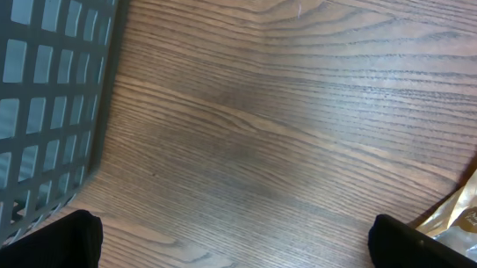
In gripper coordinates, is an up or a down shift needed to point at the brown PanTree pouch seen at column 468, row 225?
Down.

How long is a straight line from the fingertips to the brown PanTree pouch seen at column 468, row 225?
Approx. 25.4 centimeters.

